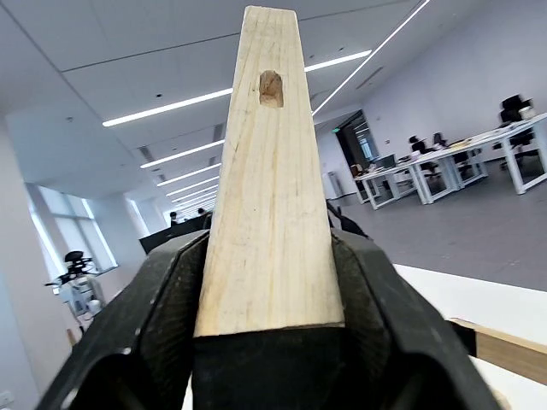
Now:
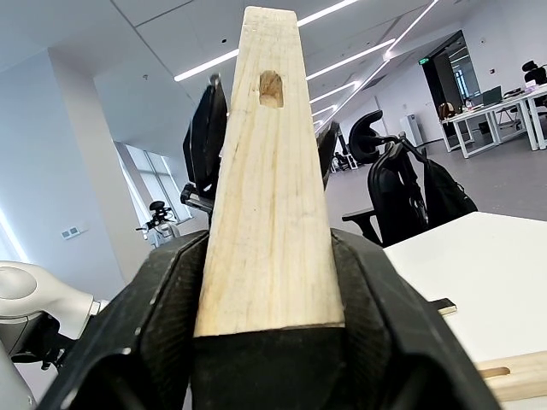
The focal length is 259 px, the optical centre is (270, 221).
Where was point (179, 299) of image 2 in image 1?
on the gripper
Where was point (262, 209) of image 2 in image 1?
moved
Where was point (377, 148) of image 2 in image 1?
hidden
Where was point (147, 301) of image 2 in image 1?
on the gripper
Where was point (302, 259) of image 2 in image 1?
moved
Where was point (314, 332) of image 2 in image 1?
on the gripper
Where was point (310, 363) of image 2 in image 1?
on the gripper
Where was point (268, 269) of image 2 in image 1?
moved
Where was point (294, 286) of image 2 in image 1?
moved
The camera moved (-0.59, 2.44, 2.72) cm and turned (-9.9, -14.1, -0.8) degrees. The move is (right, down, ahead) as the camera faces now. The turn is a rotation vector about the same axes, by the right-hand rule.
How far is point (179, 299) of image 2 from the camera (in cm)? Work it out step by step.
Same point in image 1: it moves with the camera, so can't triangulate
Estimated depth ~ 6.4 cm
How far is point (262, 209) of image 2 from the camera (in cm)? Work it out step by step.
Same point in image 1: it moved, so can't triangulate
Estimated depth ~ 8.7 cm
